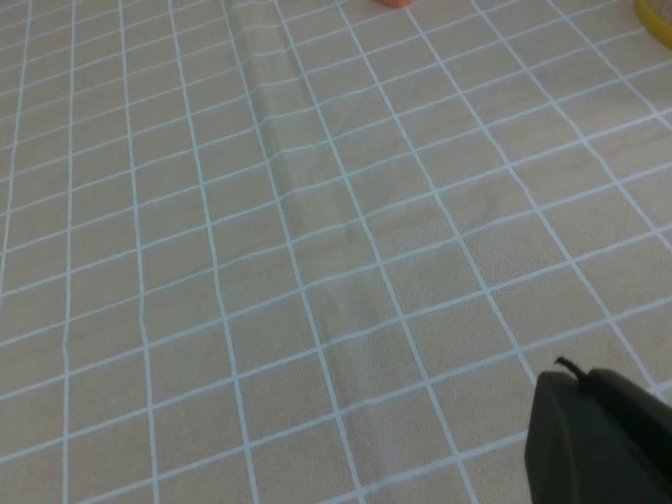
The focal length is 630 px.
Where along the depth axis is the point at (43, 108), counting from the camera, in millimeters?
About 543 millimeters.

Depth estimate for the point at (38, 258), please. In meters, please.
About 0.430 meters.

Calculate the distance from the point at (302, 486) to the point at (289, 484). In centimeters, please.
About 0.6 centimeters.

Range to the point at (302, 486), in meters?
About 0.296 meters.

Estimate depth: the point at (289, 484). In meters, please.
About 0.298 meters.

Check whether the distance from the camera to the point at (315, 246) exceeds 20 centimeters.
Yes.

